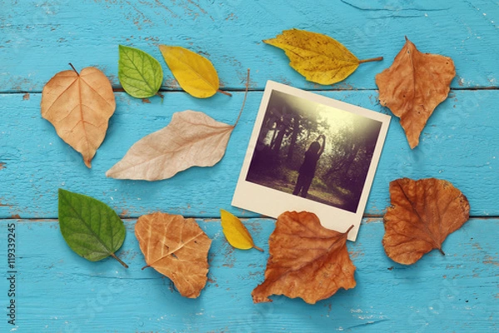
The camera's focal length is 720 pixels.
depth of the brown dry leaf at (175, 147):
57.6cm
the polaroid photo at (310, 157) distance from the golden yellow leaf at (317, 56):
8.1cm
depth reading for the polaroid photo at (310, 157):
58.2cm
